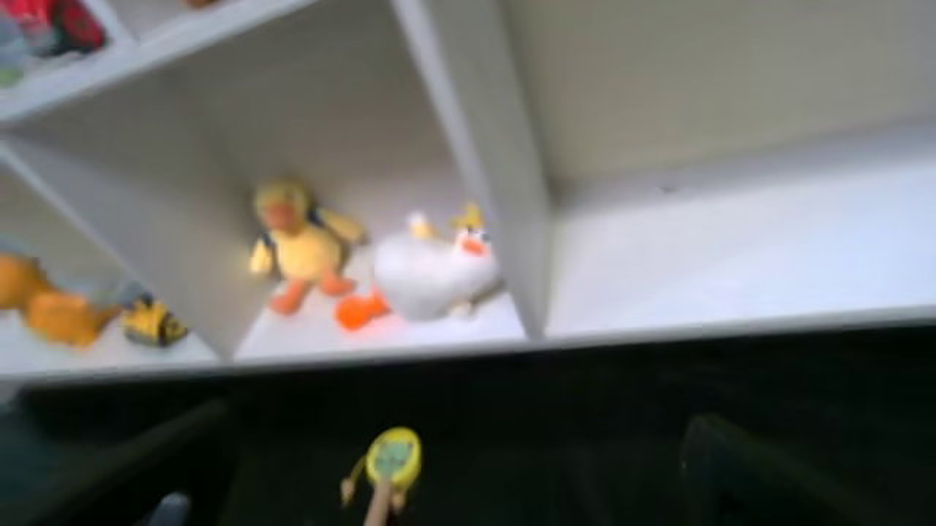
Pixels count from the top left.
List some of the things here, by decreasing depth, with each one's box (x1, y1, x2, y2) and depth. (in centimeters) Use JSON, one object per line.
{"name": "orange plush toy", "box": [0, 254, 120, 348], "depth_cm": 56.0}
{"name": "yellow black striped toy", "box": [123, 294, 189, 348], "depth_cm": 50.8}
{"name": "yellow plush duck", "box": [250, 180, 366, 316], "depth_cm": 50.6}
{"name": "yellow rattle drum", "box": [341, 427, 421, 526], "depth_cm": 43.3}
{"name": "white plush duck", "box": [336, 205, 500, 330], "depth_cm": 39.3}

